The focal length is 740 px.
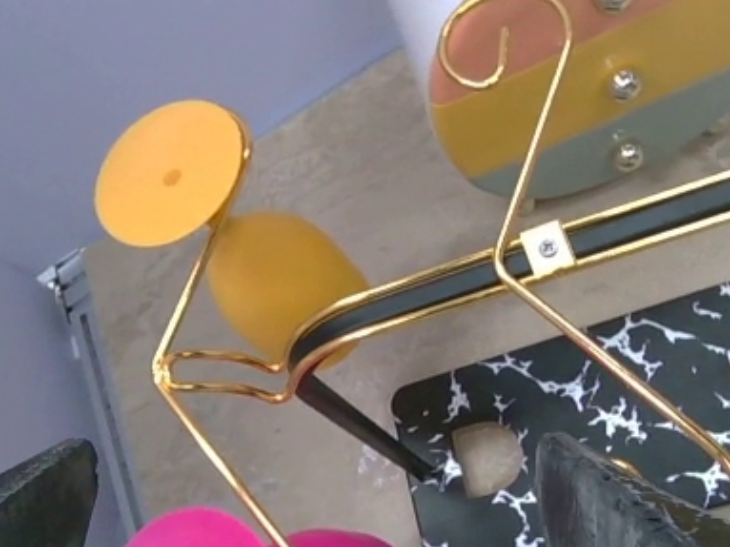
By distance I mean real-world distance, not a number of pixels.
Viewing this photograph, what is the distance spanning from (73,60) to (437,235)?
336 mm

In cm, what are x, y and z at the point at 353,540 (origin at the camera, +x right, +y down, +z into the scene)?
(-0.6, 13.4, 36.3)

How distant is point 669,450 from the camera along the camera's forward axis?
47.4 cm

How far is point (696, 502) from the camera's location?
1.498ft

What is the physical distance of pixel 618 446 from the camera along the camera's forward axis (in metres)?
0.49

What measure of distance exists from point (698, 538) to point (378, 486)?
1.581ft

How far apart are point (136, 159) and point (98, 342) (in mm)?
438

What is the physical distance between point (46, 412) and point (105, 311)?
11.4 centimetres

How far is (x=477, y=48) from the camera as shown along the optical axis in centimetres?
42.3

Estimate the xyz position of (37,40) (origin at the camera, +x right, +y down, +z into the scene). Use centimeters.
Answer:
(-26.2, -18.5, 59.8)

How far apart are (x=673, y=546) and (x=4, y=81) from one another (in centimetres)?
65.0

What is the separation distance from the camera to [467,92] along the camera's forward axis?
17.72 inches

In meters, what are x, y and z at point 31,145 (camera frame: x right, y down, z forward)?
(-0.299, -0.114, 0.666)

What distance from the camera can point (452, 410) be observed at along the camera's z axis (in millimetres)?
537

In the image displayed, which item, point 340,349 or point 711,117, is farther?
point 711,117

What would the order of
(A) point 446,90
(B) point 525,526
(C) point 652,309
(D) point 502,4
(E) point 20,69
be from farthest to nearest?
(E) point 20,69, (C) point 652,309, (B) point 525,526, (A) point 446,90, (D) point 502,4

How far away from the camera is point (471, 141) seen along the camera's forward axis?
48.8 cm

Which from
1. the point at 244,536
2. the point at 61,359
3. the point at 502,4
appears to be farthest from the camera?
the point at 61,359

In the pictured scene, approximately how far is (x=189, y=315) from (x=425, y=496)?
0.942 feet

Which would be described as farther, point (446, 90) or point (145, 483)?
point (145, 483)

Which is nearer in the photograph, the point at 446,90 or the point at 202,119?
the point at 202,119

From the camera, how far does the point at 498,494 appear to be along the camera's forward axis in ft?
1.64

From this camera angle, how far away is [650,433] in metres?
0.48
